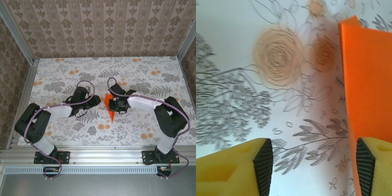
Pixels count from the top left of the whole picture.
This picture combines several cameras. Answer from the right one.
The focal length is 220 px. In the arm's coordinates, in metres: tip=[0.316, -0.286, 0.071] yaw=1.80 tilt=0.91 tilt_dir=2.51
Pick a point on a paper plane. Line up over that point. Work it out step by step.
Paper plane: at (385, 83)
Spot straight below the gripper: (251, 129)
Error right in the picture ≈ 0.083 m
Error up in the picture ≈ 0.027 m
Picture right, in the arm's axes = (cos(yaw), sin(yaw)) = (cos(1.80), sin(1.80)) = (-0.227, 0.974)
Picture up, in the arm's axes = (-sin(yaw), cos(yaw)) = (-0.974, -0.227)
Move = error right * picture right + error up * picture up = 0.083 * (-0.227, 0.974) + 0.027 * (-0.974, -0.227) = (-0.045, 0.075) m
New position = tip + move = (0.316, -0.286) + (-0.045, 0.075) = (0.271, -0.211) m
Distance to move = sqrt((-0.045)^2 + 0.075^2) = 0.087 m
Already lined up (within 0.02 m)? 0.087 >= 0.02, so no
